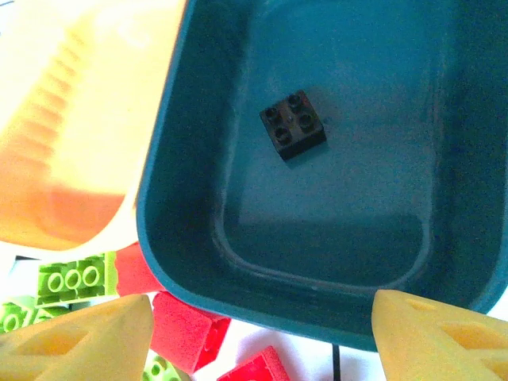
Query: Camera view: the green brick at pixel [85, 279] left or right of the gripper?
Result: left
Query: The red lego at pixel [263, 367], left or right of the fingertips, and how much?
Result: right 0.003 metres
Query: How far forward, along the gripper's axis, is the green brick at pixel [85, 279] from the tips of the jaws?
Result: about 0.099 metres
Query: Euclidean distance, fingertips → the dark teal tray at pixel [258, 238]?
Result: about 0.109 metres
Query: Tell me whether the red lego at pixel [263, 367] is above or below the gripper axis in the wrist view, and how far.
Result: down 0.084 metres
